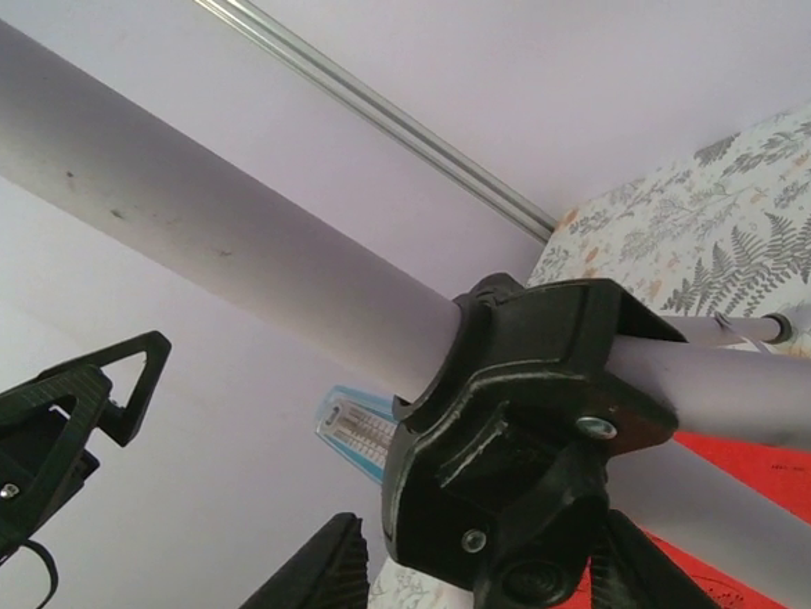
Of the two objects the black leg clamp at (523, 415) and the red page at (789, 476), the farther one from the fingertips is the red page.
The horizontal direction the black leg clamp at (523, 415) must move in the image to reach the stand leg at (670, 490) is right.
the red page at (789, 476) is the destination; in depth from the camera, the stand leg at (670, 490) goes farther
